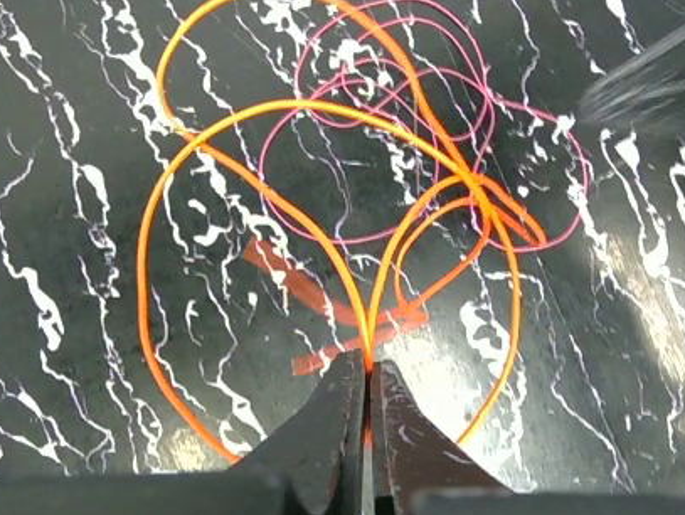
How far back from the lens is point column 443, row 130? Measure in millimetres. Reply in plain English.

It's roughly 434 millimeters from the lens.

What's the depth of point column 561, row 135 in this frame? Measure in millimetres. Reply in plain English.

Maybe 437 millimeters.

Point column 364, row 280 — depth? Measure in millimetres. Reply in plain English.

Estimated at 418 millimeters.

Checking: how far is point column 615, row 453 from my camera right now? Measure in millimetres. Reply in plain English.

Roughly 408 millimeters from the viewpoint.

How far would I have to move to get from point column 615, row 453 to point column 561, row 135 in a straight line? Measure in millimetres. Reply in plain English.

roughly 213 millimeters

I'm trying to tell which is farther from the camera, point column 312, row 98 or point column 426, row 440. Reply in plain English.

That would be point column 312, row 98.

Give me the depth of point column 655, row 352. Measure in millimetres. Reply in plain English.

Its depth is about 419 millimeters.

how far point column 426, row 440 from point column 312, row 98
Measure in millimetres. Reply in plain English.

Roughly 362 millimeters.

